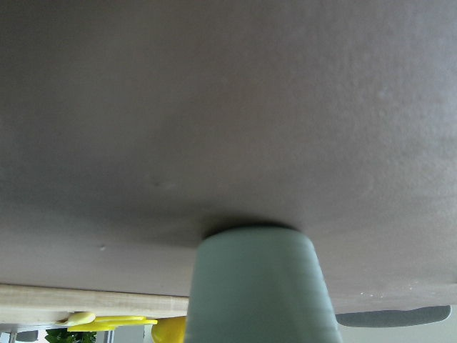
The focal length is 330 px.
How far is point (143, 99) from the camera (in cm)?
6.8
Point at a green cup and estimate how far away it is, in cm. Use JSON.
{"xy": [259, 289], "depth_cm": 12.6}
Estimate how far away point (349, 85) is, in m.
0.07
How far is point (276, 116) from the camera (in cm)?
7.4
